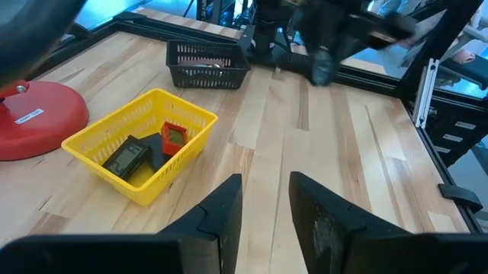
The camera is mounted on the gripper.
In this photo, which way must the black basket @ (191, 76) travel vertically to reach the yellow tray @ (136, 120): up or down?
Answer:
down
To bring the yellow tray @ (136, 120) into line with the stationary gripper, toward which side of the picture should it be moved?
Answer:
right
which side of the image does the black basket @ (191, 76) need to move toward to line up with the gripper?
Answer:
right
